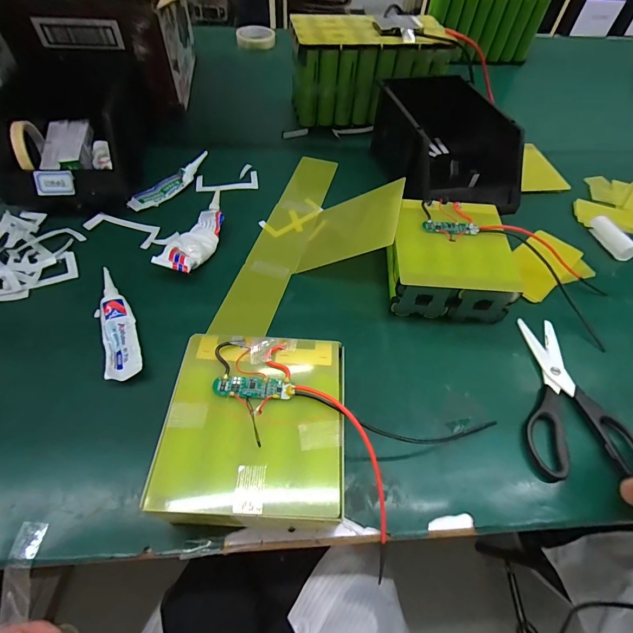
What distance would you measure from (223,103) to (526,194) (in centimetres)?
79.6

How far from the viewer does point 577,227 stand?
553 millimetres

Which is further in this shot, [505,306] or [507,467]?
[505,306]

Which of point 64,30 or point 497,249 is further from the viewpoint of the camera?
point 64,30

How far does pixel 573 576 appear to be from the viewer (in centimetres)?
59.1

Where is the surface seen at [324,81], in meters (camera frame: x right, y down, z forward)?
(0.014, -0.422, 0.641)

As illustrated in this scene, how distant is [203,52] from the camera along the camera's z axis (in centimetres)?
89.5

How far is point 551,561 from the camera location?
2.078 ft

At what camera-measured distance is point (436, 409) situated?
368mm

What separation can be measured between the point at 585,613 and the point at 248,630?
0.557 m

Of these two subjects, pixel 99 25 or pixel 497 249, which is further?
pixel 99 25

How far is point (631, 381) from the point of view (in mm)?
401

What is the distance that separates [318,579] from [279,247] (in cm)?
40.6

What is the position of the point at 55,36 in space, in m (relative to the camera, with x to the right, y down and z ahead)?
(-0.426, -0.457, 0.585)

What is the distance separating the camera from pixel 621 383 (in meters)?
0.402

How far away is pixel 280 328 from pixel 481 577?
2.917 ft

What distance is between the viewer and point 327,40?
0.593 m

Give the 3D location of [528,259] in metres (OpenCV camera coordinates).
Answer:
(0.275, -0.075, 0.462)

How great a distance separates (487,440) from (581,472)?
3.29 inches

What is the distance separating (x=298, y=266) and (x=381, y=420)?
23.8 cm

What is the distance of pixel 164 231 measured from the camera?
0.545 metres

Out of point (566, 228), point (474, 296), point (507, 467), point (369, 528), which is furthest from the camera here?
point (566, 228)

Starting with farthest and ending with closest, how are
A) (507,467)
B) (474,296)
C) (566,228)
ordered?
(566,228) > (474,296) > (507,467)
